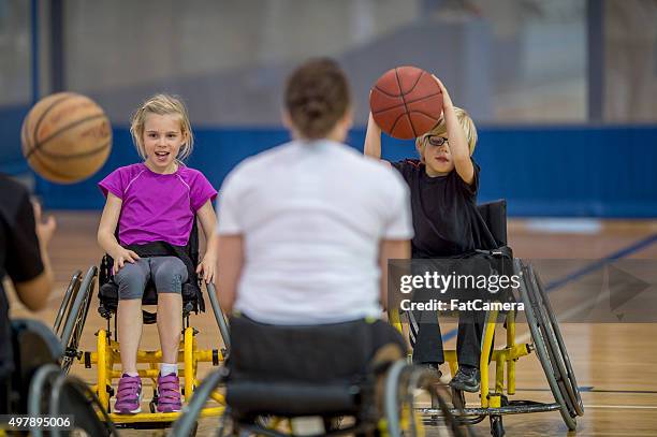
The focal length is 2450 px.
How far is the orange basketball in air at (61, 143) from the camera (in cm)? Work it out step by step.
Edges: (66, 92), (66, 184)
Real span ≈ 27.2 cm
Span in the image = 184 - 92 = 92 px
Depth = focal length * real span / span in the image = 2450 * 27.2 / 92 = 724.3 cm
